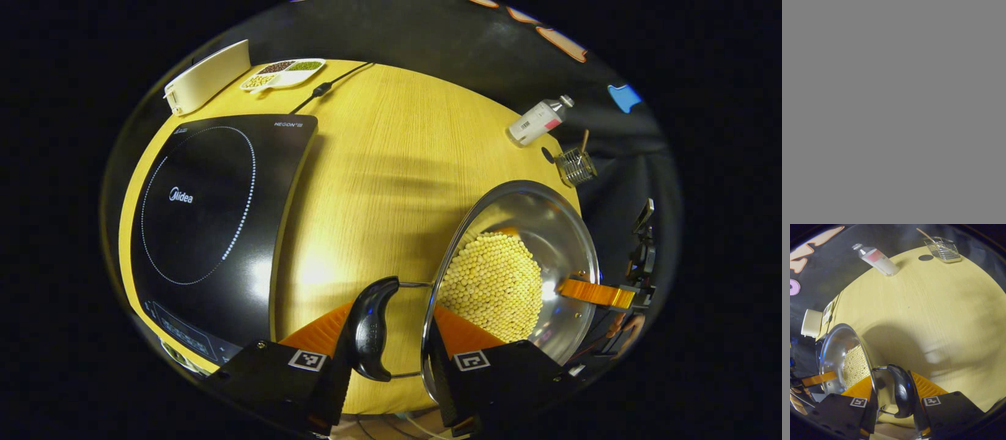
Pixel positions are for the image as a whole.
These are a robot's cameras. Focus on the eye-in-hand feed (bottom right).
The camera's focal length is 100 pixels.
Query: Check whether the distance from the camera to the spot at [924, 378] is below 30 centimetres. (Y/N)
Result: Y
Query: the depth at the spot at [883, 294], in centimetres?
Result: approx. 29.6 centimetres
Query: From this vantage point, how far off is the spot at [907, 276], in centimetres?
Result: approx. 26.1 centimetres
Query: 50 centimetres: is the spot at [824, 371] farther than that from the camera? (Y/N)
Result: N
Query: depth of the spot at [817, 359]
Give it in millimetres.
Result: approx. 436 millimetres
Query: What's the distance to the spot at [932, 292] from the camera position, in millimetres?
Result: approx. 211 millimetres
